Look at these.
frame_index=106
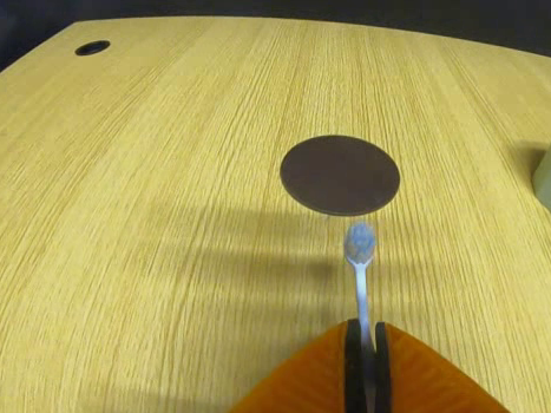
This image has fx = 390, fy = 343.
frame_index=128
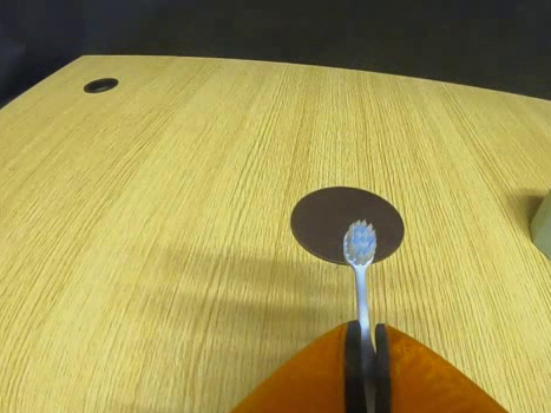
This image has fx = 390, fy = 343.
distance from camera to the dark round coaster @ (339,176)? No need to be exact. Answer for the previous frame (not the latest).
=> Approximately 277 mm
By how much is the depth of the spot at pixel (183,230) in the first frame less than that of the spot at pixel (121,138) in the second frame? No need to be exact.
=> 138 mm
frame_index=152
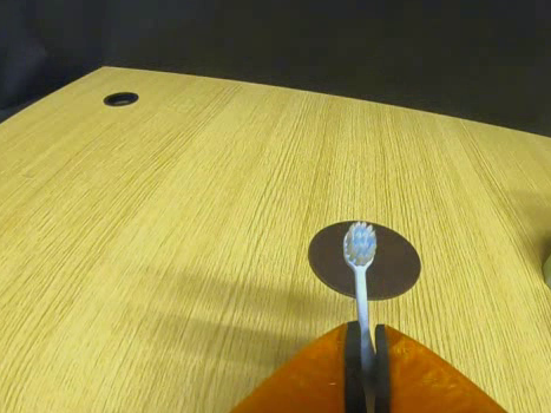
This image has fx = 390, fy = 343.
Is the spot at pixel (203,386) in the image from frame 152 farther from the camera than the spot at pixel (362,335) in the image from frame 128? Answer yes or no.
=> Yes
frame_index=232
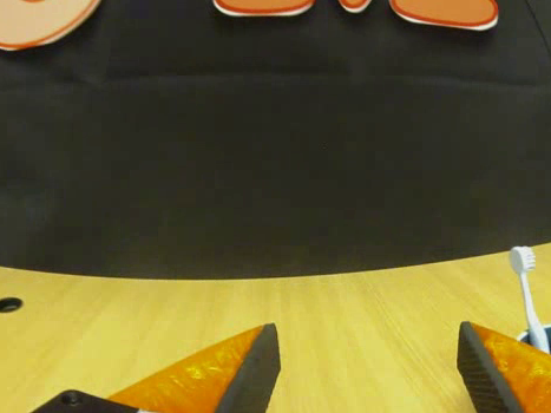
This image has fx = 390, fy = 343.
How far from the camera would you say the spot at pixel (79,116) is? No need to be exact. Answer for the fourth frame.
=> Approximately 424 mm
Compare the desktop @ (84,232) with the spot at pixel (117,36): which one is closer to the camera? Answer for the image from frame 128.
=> The desktop @ (84,232)
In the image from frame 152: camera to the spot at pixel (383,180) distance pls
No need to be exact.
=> Approximately 380 mm
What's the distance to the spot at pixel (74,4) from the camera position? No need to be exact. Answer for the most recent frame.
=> Approximately 355 mm
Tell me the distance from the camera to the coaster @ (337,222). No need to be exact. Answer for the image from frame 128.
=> Approximately 291 mm
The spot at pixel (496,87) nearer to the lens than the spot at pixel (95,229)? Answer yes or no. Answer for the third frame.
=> No
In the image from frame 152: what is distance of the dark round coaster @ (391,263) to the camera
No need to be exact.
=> Approximately 281 mm
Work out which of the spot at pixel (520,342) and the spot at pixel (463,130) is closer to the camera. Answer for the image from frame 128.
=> The spot at pixel (520,342)
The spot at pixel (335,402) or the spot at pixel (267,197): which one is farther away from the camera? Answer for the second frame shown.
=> The spot at pixel (267,197)
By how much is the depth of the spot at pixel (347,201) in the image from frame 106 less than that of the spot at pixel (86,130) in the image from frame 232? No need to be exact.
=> 175 mm
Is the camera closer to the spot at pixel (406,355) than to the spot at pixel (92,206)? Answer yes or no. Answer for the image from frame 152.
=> Yes
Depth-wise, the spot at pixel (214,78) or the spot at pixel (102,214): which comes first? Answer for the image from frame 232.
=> The spot at pixel (214,78)
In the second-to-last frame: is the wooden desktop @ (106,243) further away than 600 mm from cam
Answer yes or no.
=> No
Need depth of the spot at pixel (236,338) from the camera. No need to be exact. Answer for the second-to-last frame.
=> Approximately 223 mm
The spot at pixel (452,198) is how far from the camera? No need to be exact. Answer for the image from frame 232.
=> Approximately 512 mm
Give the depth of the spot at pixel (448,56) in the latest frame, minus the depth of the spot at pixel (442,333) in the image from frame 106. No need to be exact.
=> 225 mm
